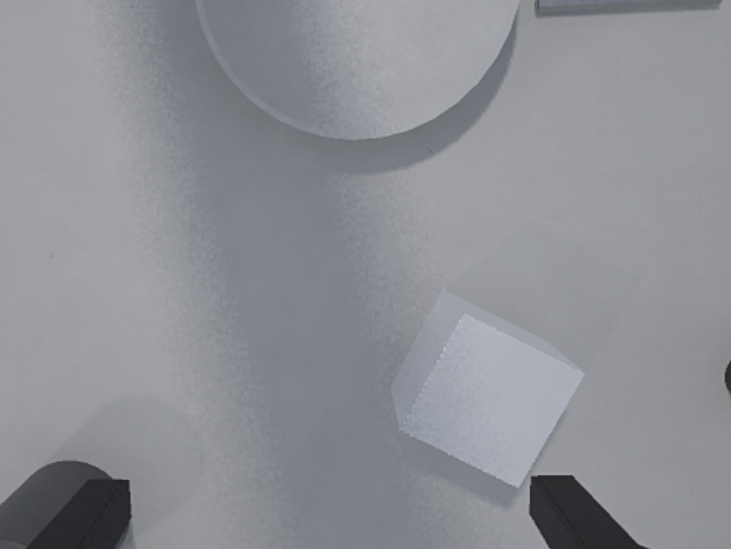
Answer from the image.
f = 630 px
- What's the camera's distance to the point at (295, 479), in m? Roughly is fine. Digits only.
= 0.33
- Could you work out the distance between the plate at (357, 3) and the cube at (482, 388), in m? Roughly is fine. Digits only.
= 0.18
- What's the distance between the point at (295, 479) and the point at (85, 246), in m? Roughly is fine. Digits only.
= 0.16
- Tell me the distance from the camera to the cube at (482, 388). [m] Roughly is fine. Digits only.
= 0.26
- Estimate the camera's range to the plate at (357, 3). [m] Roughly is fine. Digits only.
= 0.29
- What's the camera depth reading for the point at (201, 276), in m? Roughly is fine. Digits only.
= 0.31
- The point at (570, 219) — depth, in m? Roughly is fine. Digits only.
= 0.31
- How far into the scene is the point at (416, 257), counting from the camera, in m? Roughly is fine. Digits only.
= 0.31
